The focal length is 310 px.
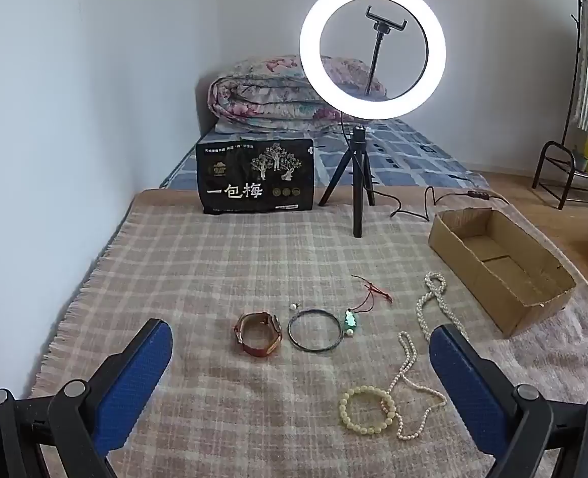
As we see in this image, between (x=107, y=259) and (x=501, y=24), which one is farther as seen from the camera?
(x=501, y=24)

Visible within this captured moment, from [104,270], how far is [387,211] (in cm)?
57.3

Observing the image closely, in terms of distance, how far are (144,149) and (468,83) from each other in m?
1.872

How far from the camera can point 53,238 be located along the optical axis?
37.0 cm

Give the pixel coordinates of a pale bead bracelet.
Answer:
[367, 409]

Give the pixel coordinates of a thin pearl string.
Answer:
(402, 376)

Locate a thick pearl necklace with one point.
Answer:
(436, 303)

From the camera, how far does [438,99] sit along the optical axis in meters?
1.645

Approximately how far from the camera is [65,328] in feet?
1.132

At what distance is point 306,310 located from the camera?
1.369 ft

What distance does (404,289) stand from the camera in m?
0.449

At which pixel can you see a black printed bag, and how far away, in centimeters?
[256, 176], 61.3 centimeters

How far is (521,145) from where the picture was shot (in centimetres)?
176.4

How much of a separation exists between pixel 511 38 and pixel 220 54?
6.107ft

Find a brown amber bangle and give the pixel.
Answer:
(258, 334)

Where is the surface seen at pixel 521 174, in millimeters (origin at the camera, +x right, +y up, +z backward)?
(1743, 489, -1893)

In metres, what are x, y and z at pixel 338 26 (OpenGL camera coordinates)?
(0.246, 1.174, -1.422)

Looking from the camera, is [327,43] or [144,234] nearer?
[144,234]

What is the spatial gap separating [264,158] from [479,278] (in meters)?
0.446

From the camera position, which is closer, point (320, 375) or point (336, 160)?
point (320, 375)

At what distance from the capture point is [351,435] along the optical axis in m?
0.268

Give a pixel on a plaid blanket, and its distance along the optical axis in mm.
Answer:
[215,270], 480 mm

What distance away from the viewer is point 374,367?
0.336m
